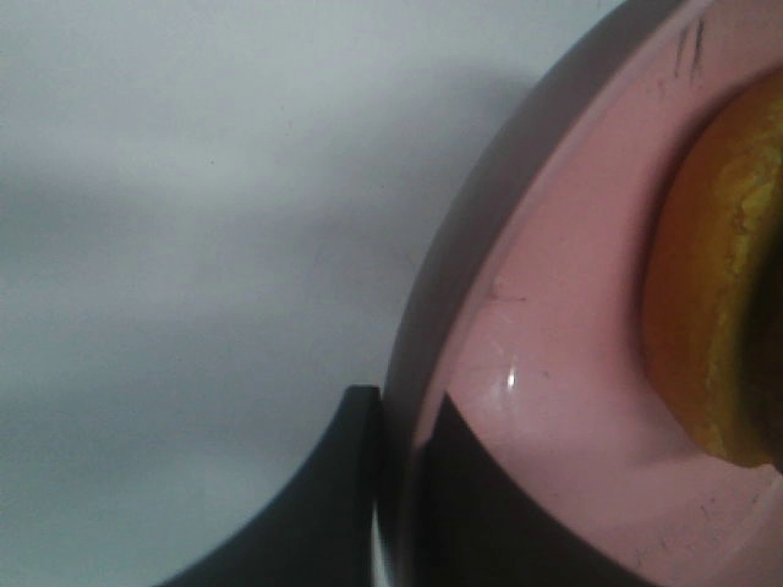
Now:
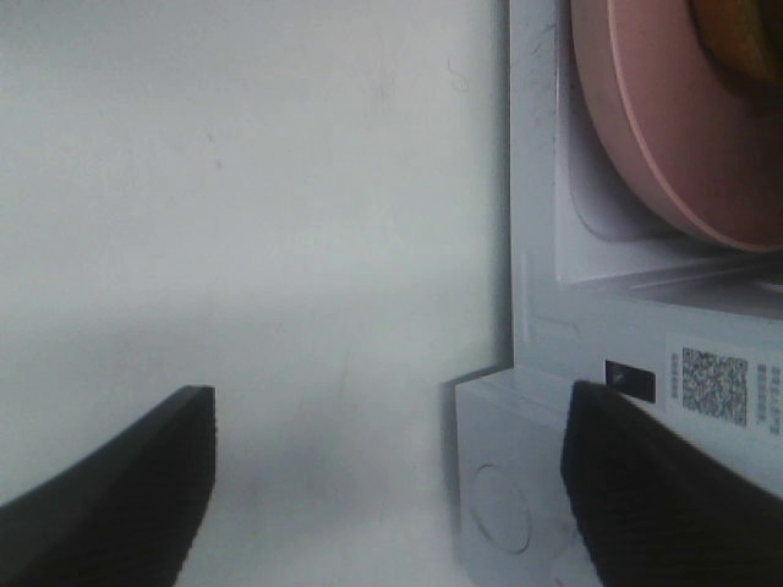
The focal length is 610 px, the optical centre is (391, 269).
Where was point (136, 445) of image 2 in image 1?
on the gripper
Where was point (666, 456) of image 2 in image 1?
on the gripper
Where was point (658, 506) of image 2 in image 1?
on the gripper
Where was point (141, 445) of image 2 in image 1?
on the gripper
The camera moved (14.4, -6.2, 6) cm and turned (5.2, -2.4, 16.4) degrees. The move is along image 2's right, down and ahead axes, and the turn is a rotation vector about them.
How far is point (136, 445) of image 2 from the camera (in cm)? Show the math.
In image 1: it moves with the camera, so can't triangulate
Depth ~ 9.1 cm
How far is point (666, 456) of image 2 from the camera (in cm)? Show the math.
In image 1: it moves with the camera, so can't triangulate
Depth ~ 8.9 cm
